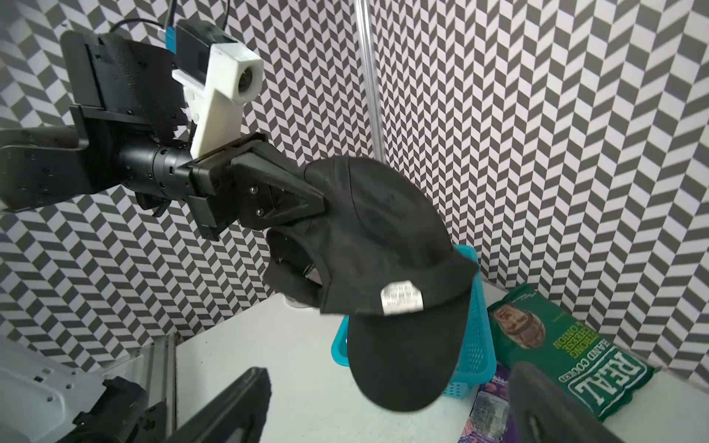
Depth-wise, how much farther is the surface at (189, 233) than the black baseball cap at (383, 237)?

41.4 cm

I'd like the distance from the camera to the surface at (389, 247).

18.9 cm

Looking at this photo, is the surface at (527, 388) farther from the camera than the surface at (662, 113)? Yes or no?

no

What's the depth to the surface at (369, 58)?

72.6 cm

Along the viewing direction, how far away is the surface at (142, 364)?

57.4 cm

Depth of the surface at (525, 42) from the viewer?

42.4 cm

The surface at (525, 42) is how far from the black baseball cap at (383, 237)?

46.3 cm

